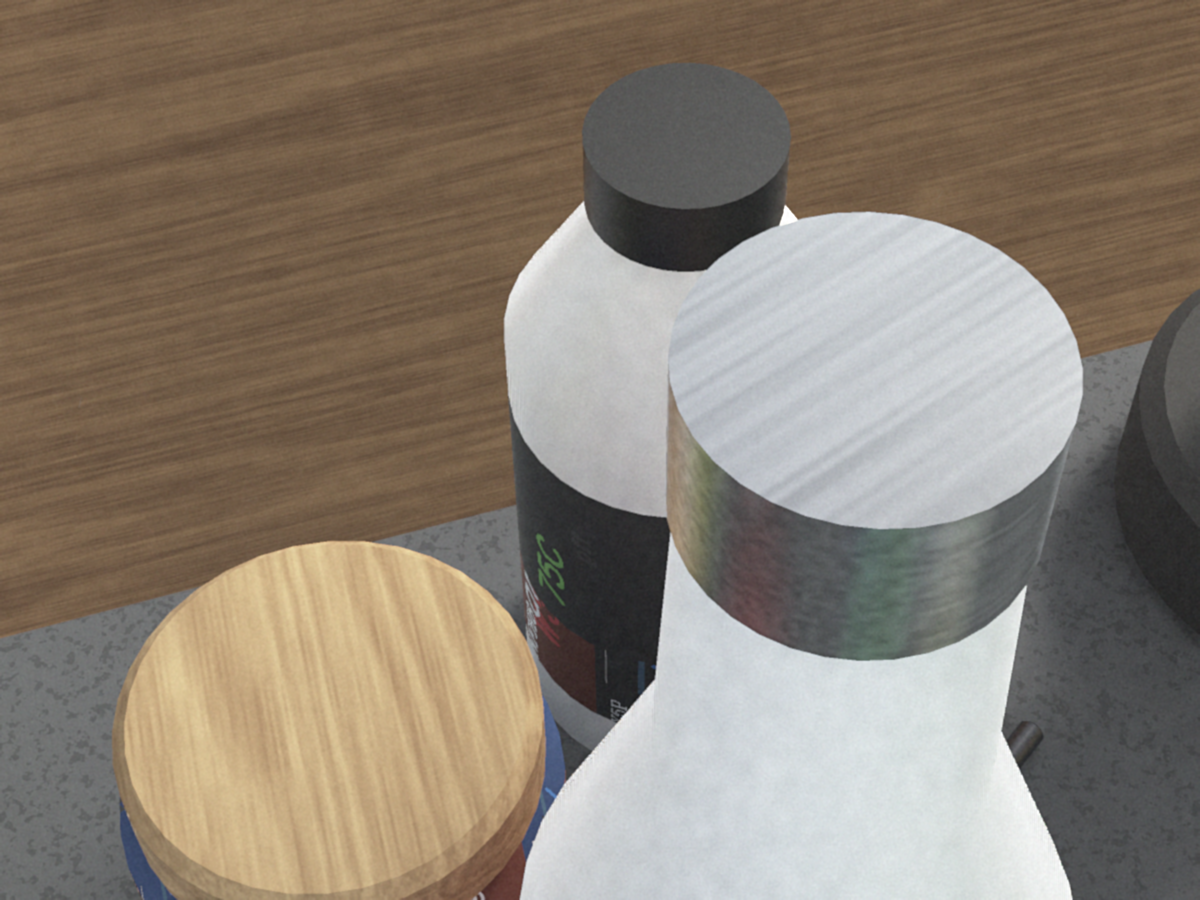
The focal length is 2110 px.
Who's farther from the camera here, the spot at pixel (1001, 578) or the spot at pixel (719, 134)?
spot at pixel (719, 134)
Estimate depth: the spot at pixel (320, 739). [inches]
10.8
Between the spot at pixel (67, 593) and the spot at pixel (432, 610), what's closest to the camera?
spot at pixel (432, 610)
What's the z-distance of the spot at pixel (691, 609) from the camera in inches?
6.6
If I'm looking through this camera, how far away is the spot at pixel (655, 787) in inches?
7.6
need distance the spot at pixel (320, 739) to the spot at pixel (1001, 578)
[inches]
5.5
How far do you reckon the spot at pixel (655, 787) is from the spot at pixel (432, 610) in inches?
3.8
